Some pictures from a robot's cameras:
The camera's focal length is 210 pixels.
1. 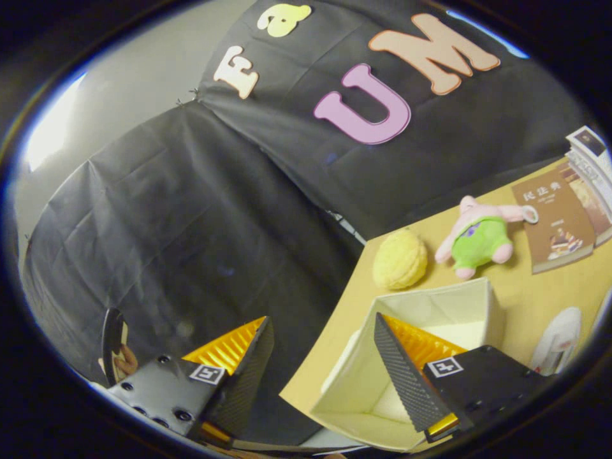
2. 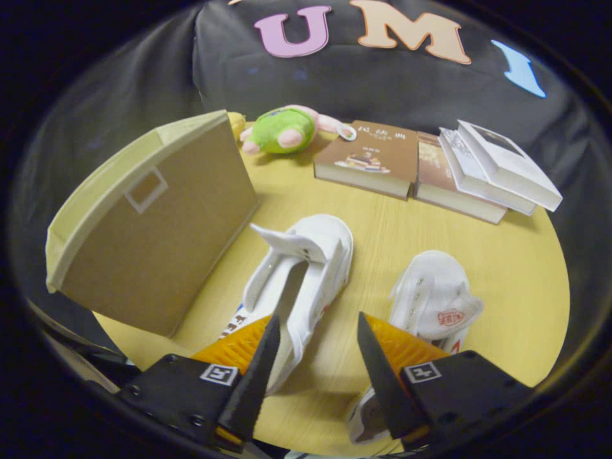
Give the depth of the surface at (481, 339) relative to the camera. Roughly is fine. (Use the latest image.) approx. 145 millimetres
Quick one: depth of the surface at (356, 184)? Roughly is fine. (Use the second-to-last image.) approx. 824 millimetres
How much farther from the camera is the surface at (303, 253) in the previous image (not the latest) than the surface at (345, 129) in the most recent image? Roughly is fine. 441 millimetres
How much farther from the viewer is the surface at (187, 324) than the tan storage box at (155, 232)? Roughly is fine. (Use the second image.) approx. 42 millimetres
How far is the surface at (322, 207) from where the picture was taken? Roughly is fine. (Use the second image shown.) approx. 307 millimetres
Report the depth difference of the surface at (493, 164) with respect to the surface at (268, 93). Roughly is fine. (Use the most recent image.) approx. -442 millimetres
